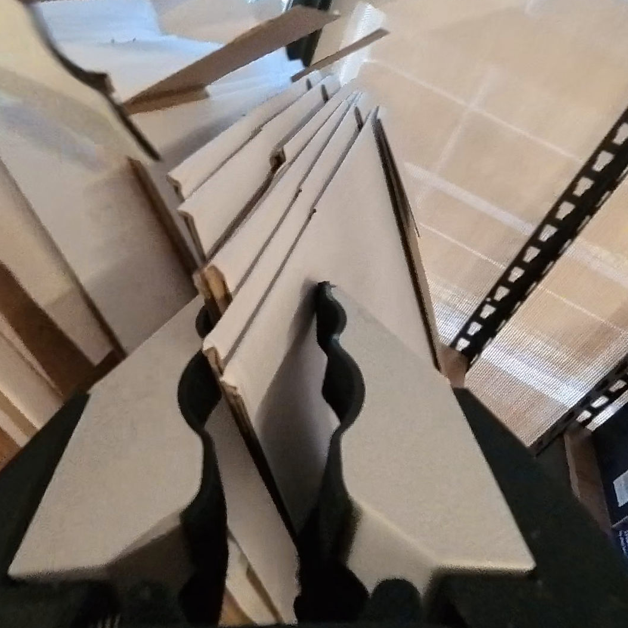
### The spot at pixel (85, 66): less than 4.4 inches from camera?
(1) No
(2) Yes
1

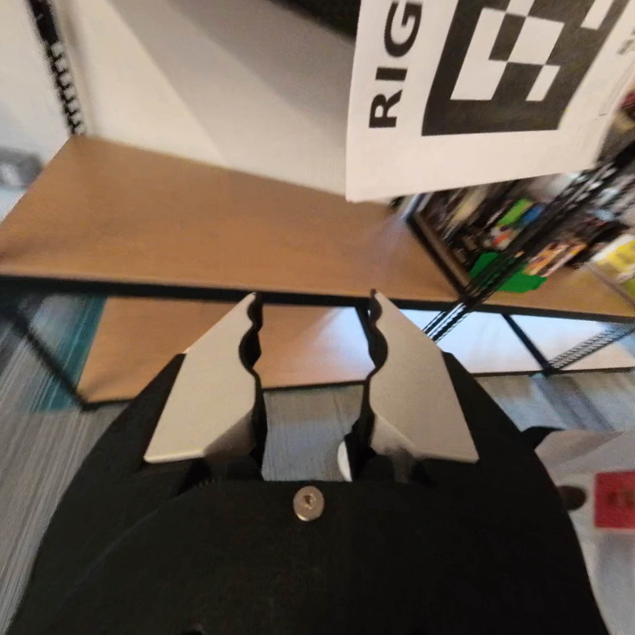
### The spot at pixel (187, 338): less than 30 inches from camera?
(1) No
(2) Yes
1

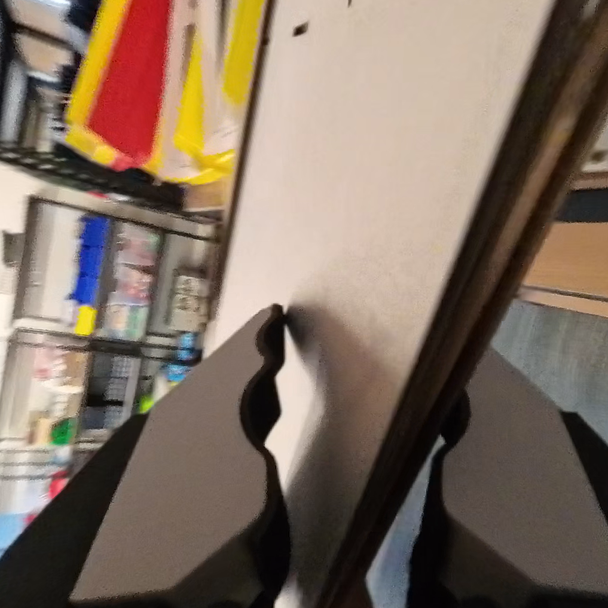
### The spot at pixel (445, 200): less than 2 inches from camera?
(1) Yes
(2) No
2

